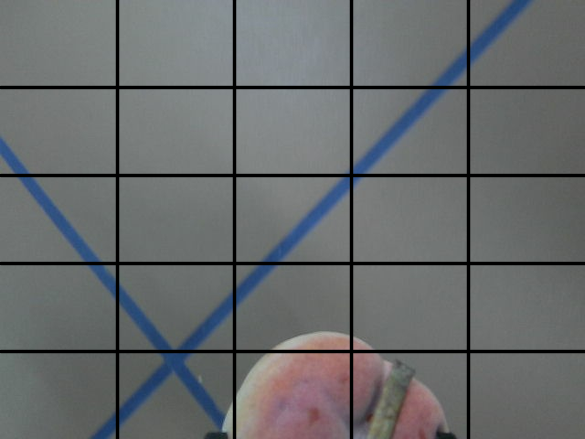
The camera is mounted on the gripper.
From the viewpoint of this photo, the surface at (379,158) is 29 cm away.
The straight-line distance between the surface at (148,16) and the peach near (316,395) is 32 cm.
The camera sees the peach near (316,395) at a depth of 15 cm.
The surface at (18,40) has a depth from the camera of 36 cm.
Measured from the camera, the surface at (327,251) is 29 cm away.
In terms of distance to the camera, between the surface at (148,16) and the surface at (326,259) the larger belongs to the surface at (148,16).
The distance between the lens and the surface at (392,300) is 28 cm.
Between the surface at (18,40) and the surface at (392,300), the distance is 38 cm.
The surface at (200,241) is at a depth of 31 cm.
